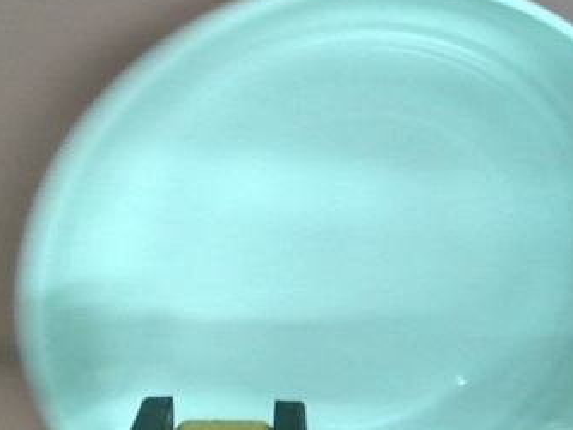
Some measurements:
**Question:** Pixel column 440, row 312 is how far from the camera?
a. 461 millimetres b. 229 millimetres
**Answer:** b.

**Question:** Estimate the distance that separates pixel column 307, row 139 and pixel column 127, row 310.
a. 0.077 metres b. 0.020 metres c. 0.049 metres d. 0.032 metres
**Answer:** a.

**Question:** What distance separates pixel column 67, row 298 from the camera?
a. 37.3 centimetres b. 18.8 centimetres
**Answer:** b.

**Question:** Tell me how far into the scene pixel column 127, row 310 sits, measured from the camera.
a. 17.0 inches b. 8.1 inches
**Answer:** b.

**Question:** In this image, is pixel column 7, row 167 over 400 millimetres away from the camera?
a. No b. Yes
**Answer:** a.

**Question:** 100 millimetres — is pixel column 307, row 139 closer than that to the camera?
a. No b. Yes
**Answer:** a.

